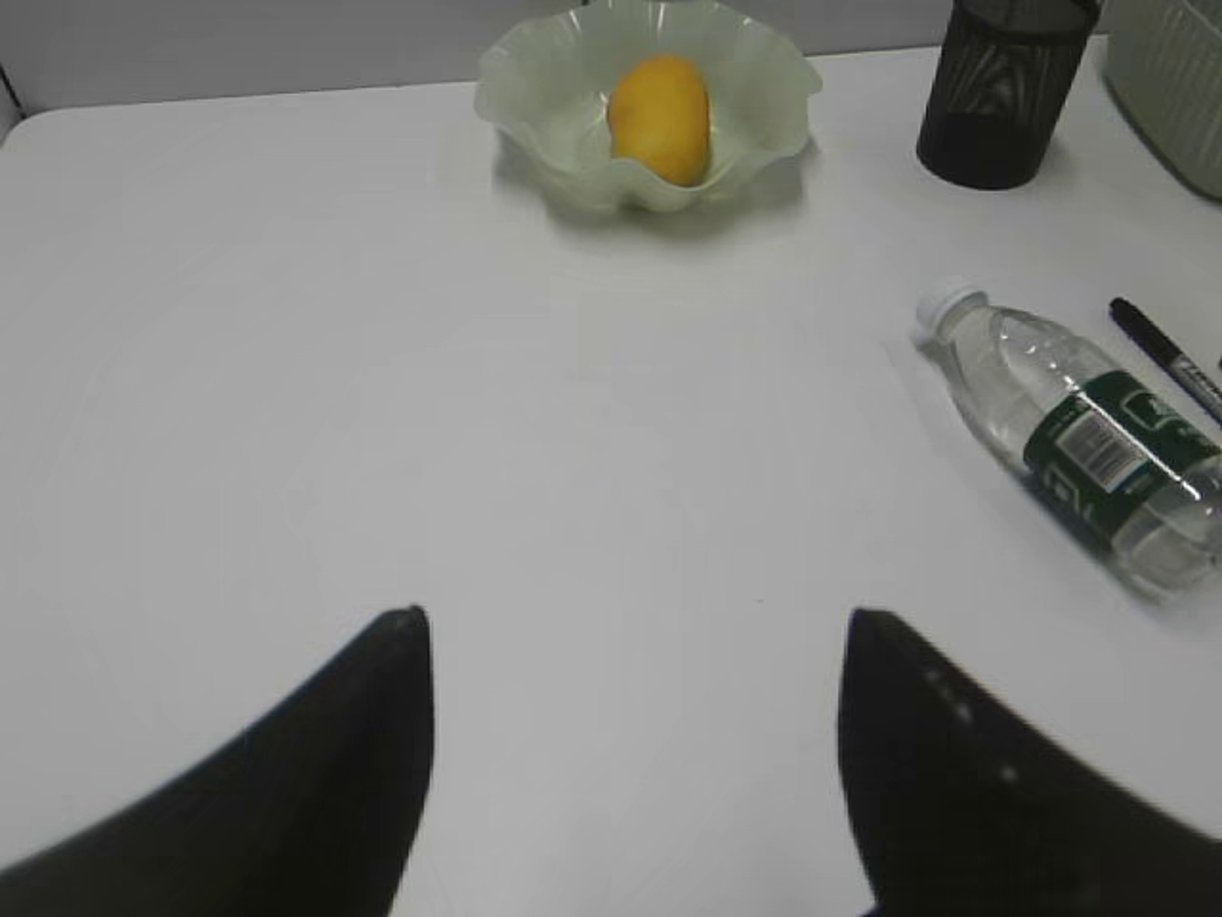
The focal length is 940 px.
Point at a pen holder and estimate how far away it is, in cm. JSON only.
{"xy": [1005, 94], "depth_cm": 55.3}
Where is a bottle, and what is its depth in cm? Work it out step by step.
Pixel: (1077, 436)
Edge pixels: (1024, 482), (1130, 372)
Span in the image = √((1130 − 1024)² + (482 − 372)²) = 153 px
Actual span ≈ 6.7 cm
Depth = focal length × actual span / span in the image = 940 × 6.7 / 153 = 41.2 cm
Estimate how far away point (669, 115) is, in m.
0.554
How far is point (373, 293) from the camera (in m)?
0.524
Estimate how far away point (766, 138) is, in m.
0.593
